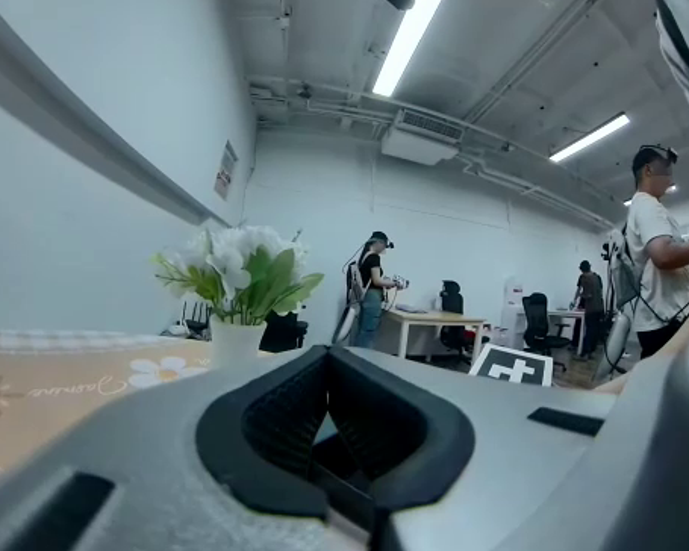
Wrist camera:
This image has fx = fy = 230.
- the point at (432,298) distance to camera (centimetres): 321.4
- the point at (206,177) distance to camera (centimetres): 160.4
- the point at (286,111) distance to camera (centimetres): 239.4
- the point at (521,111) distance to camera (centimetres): 234.4
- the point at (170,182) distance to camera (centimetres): 115.6
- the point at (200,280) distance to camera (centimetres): 16.2
